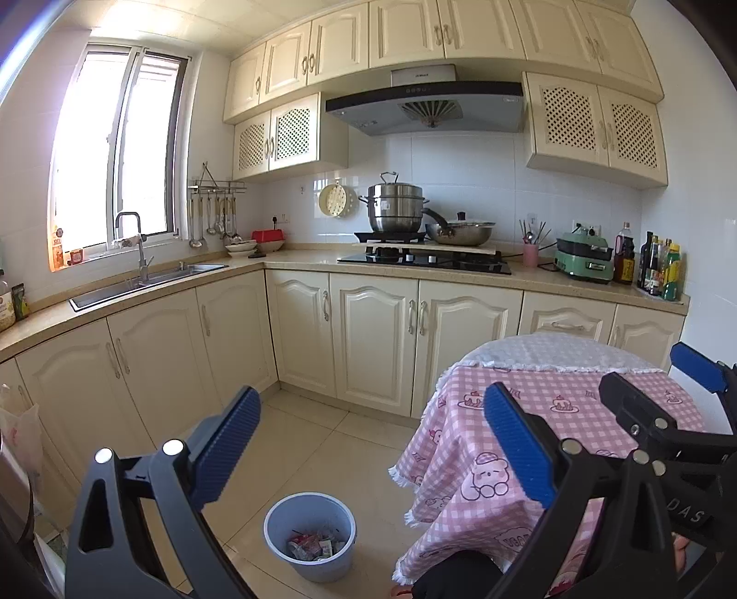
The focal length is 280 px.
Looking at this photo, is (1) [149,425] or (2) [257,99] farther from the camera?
(2) [257,99]

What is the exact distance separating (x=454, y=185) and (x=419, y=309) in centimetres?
80.5

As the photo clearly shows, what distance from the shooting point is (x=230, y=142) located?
5.207 ft

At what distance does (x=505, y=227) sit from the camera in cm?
137.4

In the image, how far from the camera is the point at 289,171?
64.41 inches

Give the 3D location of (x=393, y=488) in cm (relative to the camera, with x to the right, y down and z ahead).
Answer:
(8.9, 71.2, 96.1)

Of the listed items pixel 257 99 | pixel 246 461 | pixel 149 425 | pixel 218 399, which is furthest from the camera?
pixel 257 99

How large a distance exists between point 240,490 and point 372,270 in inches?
42.40

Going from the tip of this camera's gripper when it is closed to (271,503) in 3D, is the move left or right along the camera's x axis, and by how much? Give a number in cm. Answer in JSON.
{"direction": "left", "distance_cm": 38.2}

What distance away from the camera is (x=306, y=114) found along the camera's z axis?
134.1cm

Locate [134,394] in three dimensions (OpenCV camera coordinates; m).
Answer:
(-0.906, 0.328, 0.764)

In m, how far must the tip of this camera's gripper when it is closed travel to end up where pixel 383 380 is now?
1.199

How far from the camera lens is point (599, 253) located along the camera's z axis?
0.841m

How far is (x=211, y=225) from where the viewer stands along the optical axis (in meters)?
1.608

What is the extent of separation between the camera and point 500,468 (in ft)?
0.897

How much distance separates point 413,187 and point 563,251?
0.772 meters

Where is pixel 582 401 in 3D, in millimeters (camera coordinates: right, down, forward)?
(364, 160, 369)

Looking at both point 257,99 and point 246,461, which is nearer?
point 246,461

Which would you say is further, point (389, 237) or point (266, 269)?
point (266, 269)

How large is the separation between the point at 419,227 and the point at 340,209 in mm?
604

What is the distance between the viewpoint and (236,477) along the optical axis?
0.954 meters

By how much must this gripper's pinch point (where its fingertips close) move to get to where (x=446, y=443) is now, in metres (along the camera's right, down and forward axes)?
(0.113, 0.166, 0.249)

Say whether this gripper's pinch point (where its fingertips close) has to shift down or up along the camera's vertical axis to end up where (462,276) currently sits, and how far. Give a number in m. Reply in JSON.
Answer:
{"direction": "up", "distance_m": 0.154}

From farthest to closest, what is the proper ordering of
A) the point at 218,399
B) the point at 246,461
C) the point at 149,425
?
the point at 218,399 → the point at 246,461 → the point at 149,425

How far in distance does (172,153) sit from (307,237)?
1163 mm

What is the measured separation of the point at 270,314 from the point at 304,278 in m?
0.341

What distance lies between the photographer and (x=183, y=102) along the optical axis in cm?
119.4
